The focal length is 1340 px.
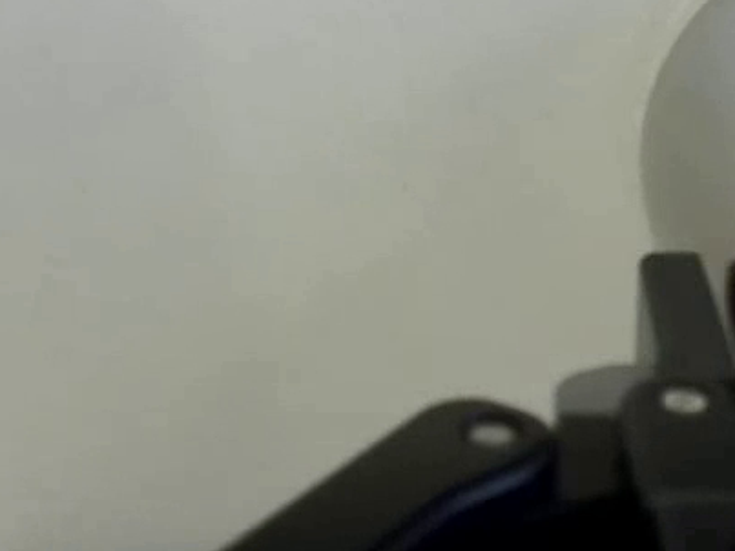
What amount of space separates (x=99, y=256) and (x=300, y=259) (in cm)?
3.6

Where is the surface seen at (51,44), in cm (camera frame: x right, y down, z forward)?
(-5.4, -4.0, 23.6)

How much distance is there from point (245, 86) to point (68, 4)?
0.107 feet

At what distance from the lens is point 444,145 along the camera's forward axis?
23.5cm

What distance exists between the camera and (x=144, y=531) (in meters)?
0.27

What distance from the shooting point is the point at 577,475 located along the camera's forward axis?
0.407 ft

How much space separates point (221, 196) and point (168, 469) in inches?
2.20

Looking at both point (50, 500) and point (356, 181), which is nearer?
point (356, 181)

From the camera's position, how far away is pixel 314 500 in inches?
4.48

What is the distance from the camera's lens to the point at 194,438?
25.9 centimetres

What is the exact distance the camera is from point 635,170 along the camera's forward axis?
233 mm

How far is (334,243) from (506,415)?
0.12 metres

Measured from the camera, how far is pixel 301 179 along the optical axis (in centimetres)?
24.0

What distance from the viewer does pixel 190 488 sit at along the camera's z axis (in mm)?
263

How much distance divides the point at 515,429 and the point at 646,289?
4.3 centimetres

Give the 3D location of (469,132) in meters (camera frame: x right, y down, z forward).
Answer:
(0.018, -0.025, 0.233)

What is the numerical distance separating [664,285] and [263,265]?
0.10 metres

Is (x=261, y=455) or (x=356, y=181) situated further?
(x=261, y=455)

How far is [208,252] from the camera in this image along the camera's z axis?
246 millimetres

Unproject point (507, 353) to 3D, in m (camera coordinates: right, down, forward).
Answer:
(0.026, 0.014, 0.247)

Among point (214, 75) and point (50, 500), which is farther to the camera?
point (50, 500)
